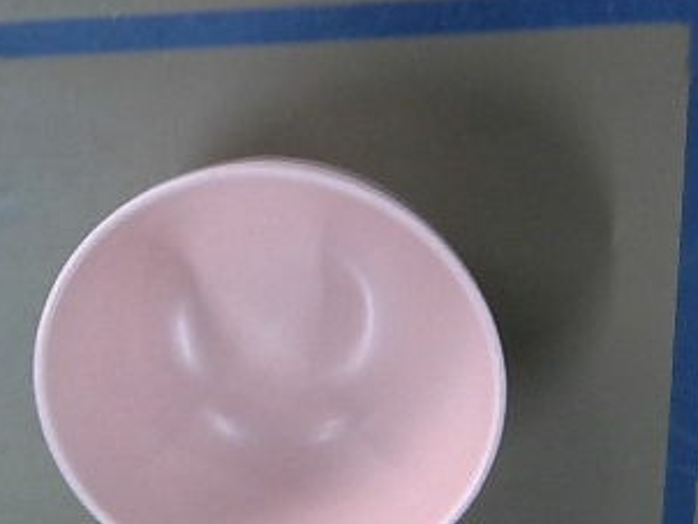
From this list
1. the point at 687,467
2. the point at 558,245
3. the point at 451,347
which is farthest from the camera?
the point at 687,467

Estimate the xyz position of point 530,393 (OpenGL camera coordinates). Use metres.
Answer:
(0.055, -0.040, -0.326)

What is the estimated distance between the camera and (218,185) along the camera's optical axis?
291 millimetres

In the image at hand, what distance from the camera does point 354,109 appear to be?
0.978 feet

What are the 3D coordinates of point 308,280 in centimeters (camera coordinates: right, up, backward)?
(-1.2, -0.5, -31.2)

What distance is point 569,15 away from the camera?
0.939ft

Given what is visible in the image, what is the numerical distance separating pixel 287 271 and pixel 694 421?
0.427 feet

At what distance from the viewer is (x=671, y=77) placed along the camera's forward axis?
0.954ft

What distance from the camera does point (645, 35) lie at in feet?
0.94

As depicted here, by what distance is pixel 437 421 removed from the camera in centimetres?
29.4

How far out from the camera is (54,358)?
0.27 meters

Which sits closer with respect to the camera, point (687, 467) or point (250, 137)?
point (250, 137)

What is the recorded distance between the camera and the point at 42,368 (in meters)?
0.27

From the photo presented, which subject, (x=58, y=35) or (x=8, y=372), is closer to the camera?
(x=58, y=35)

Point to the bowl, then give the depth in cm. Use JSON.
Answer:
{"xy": [266, 372], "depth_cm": 32.4}

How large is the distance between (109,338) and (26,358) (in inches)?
2.02

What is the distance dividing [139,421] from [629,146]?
0.16 metres

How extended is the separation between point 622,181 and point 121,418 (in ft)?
0.51
